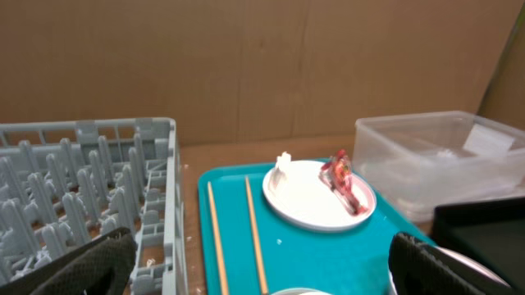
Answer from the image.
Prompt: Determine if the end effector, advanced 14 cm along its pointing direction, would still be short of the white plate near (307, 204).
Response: Yes.

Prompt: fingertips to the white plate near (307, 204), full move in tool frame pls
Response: Move the gripper 7.2 cm to the right, 20.3 cm down and 28.2 cm forward.

